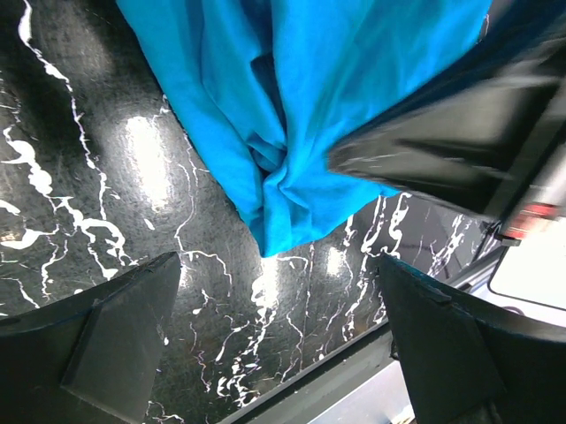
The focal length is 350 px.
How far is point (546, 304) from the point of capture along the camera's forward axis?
62.9cm

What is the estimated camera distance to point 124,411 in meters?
0.099

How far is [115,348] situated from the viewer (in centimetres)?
9.3

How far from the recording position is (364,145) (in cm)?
15.8

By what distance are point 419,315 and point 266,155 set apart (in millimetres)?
120

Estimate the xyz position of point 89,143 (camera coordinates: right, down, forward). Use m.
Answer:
(-0.096, -0.035, 0.168)

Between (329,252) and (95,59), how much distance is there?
0.801 ft

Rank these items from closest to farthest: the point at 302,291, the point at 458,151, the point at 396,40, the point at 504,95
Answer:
the point at 504,95, the point at 458,151, the point at 396,40, the point at 302,291

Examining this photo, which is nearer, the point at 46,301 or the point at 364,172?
the point at 364,172

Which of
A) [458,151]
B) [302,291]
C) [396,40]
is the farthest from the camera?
[302,291]

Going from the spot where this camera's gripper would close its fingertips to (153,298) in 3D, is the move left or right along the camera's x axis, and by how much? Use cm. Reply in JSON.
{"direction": "left", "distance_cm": 4.3}

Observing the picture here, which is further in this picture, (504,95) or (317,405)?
(317,405)

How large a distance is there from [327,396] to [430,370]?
0.490 m

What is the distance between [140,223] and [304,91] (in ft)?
0.401

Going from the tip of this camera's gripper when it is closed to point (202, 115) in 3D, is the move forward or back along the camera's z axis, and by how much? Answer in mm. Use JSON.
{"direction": "forward", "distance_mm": 28}

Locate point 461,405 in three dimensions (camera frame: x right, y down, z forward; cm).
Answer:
(4.1, 4.5, 8.0)

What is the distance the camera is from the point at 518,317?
0.276ft

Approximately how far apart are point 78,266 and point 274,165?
128 millimetres

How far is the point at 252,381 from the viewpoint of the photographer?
1.246 ft

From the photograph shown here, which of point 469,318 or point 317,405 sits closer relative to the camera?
point 469,318

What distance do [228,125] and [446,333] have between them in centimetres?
14.3

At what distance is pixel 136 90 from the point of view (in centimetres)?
16.8

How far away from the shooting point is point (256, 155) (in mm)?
199

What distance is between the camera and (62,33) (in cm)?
14.1

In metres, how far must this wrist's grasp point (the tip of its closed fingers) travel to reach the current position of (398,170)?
0.071

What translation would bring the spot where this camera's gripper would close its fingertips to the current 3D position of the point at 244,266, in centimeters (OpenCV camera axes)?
(-3.0, 2.2, 12.7)

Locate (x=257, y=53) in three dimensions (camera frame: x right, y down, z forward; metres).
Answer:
(-0.012, -0.072, 0.152)
